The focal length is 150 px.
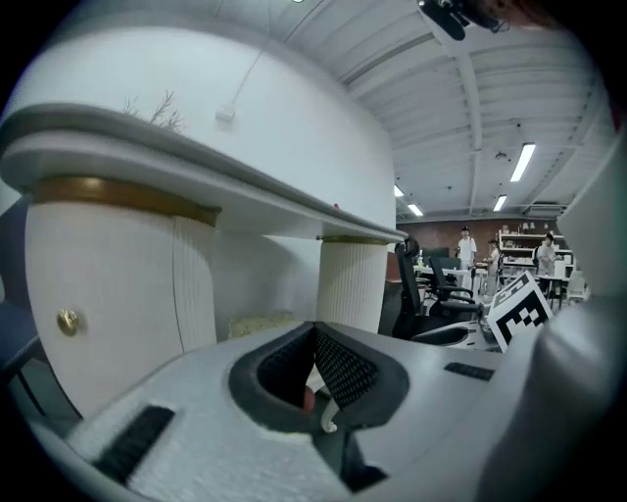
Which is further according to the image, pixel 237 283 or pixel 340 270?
pixel 237 283

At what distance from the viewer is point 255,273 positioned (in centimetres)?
68.0

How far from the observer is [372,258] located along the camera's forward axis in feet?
1.62

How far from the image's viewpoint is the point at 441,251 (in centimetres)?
264.2

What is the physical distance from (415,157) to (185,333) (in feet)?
11.63

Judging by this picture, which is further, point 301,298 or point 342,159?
point 342,159

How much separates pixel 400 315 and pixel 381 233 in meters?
0.87

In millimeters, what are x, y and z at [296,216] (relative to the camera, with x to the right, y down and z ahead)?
(-30, -58, 248)

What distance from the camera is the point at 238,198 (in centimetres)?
16.1

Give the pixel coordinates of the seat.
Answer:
[257, 324]

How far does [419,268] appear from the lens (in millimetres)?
2942

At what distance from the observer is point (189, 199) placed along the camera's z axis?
6.06 inches

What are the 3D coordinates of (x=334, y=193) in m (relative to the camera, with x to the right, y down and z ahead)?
(0.152, -0.412, 1.036)

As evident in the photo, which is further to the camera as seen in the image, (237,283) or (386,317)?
(386,317)

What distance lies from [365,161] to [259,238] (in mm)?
1314

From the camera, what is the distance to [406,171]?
2.77m

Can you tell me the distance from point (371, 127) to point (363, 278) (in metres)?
1.94

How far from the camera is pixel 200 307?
20.9cm
